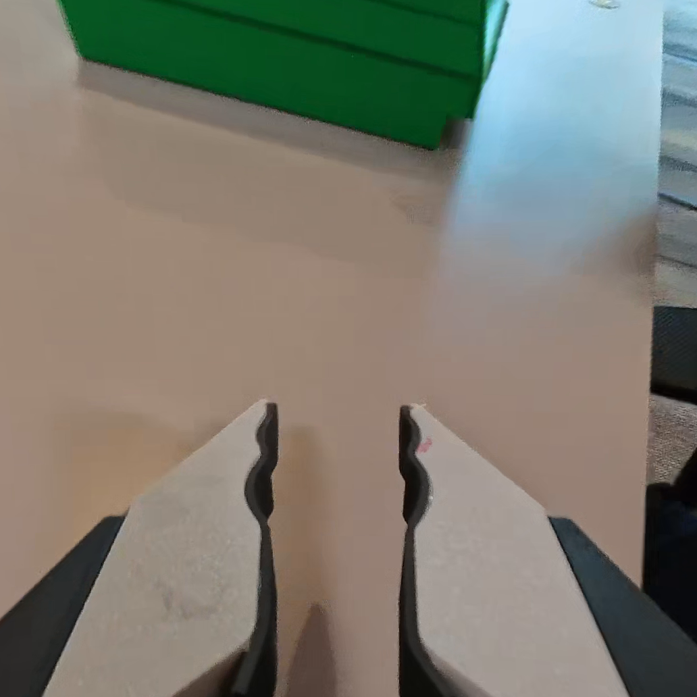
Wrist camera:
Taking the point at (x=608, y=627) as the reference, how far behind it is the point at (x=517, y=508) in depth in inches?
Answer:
The point at (x=517, y=508) is farther by 0.9 inches.
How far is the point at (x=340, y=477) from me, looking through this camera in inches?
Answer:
8.9 inches.
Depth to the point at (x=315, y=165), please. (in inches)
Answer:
The camera is 15.1 inches from the point at (x=315, y=165).
